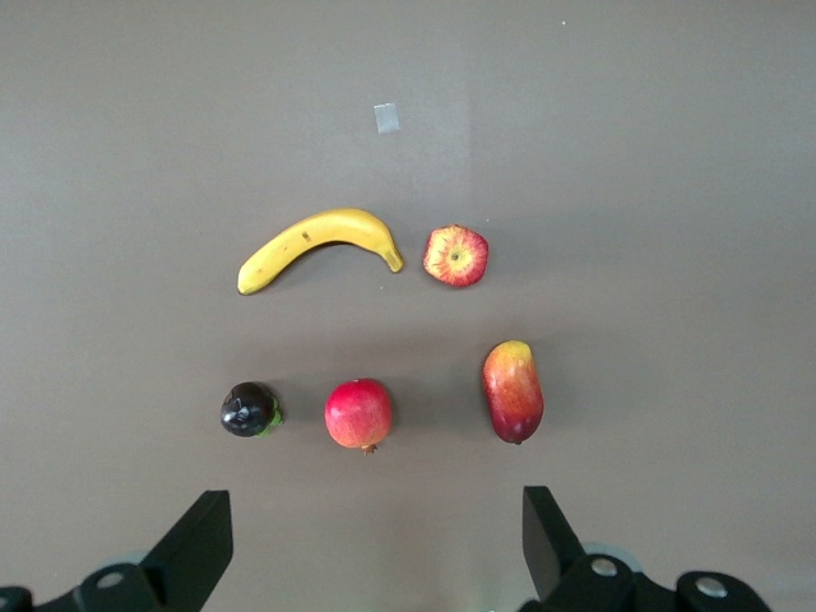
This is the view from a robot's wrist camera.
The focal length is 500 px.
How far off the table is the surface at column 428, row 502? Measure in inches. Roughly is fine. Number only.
0
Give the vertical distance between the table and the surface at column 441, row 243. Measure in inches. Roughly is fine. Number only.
2
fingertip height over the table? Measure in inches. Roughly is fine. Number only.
17
